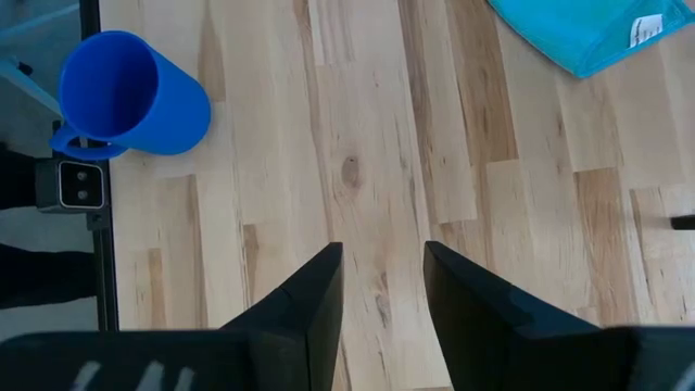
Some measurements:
**Question:** Is the gap between the fingertips and the blue mug smaller than 20 centimeters?
A. Yes
B. No
**Answer:** B. No

**Question:** how far away is the teal cloth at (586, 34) from the camera in this shot
A. 31 centimeters
B. 20 centimeters
**Answer:** A. 31 centimeters

**Question:** Is moving up or moving down in the wrist cam view what aims the gripper at the teal cloth?
A. up
B. down
**Answer:** A. up

**Question:** On which side, left or right, of the fingers is the teal cloth?
A. left
B. right
**Answer:** B. right

